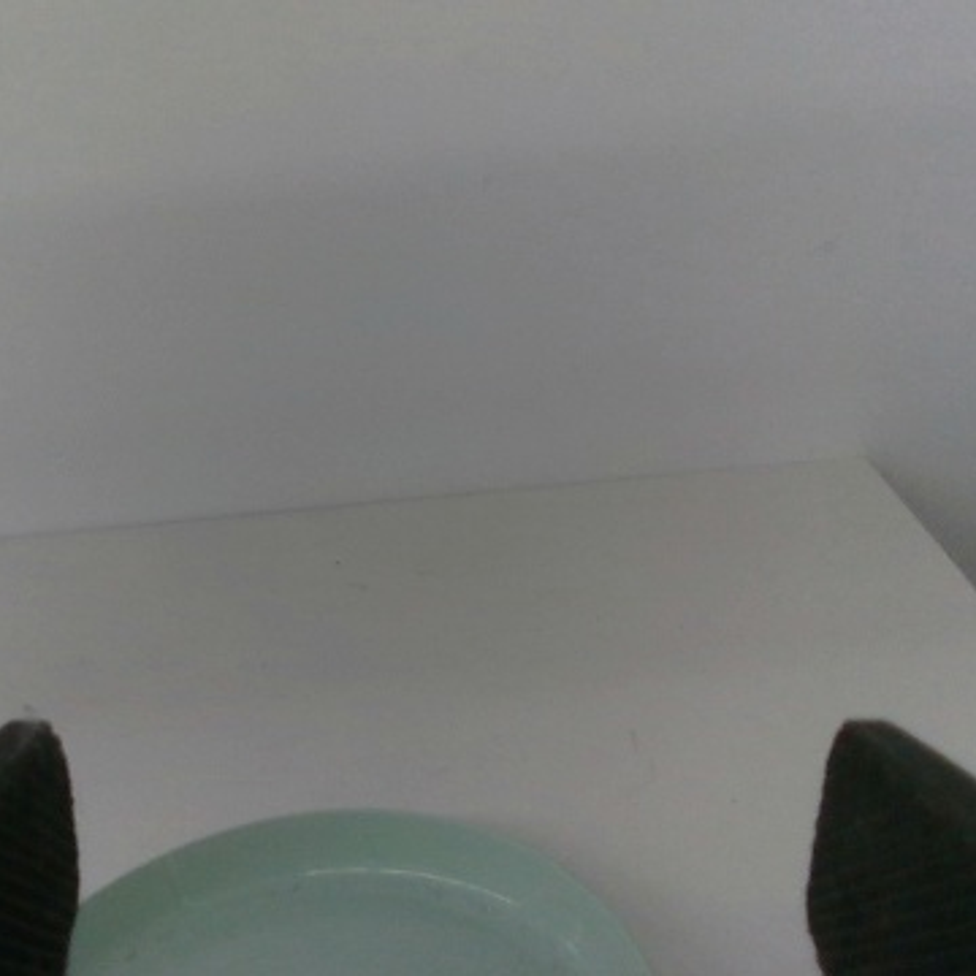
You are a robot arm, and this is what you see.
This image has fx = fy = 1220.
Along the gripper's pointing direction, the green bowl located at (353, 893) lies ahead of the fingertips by 8.5 in.
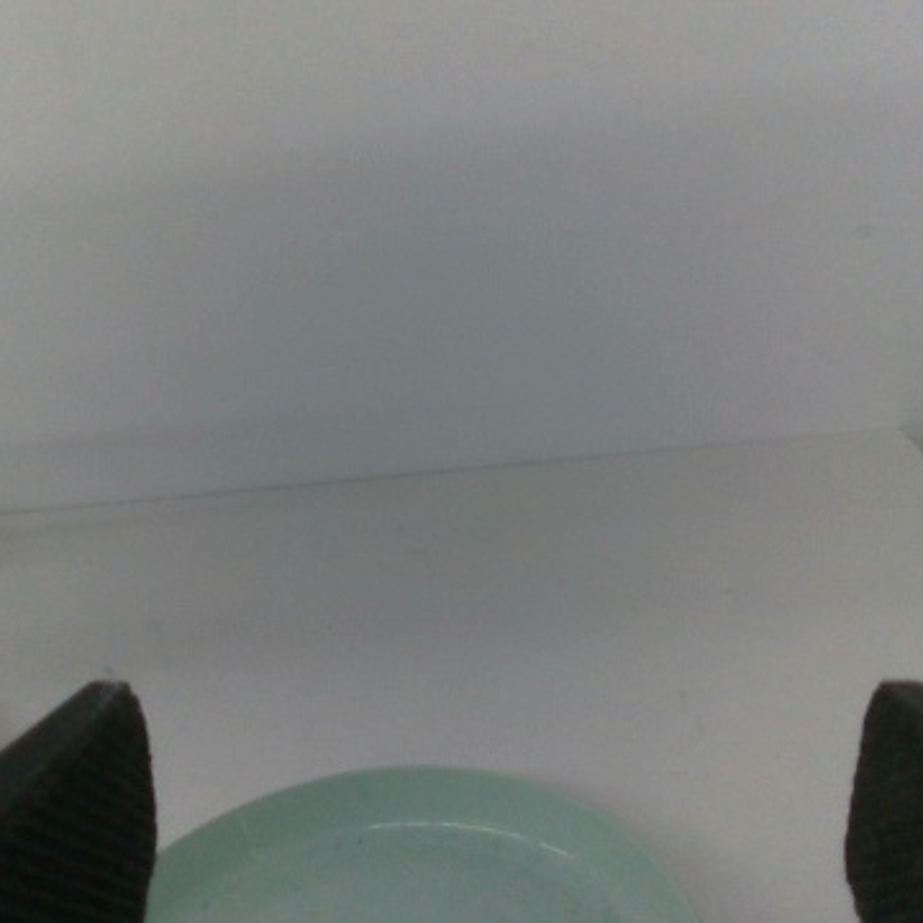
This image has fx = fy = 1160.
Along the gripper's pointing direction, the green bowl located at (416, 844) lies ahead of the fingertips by 8.5 in.
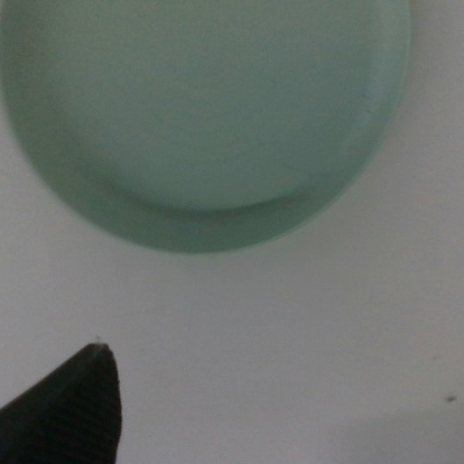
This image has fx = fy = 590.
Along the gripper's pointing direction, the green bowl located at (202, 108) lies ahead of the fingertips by 7.1 in.
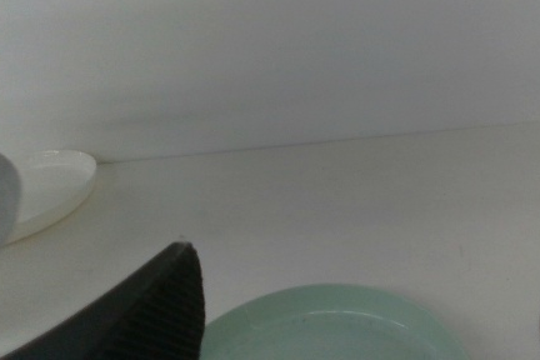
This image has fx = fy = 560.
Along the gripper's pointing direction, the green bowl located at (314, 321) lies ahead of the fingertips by 8.5 in.
